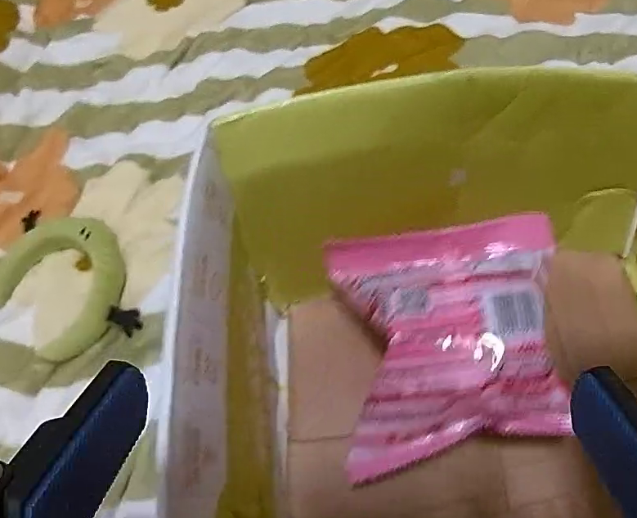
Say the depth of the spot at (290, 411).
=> 10.7 in
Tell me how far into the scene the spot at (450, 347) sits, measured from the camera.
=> 10.0 in
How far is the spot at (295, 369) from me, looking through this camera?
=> 11.1 in
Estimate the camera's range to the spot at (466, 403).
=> 9.7 in
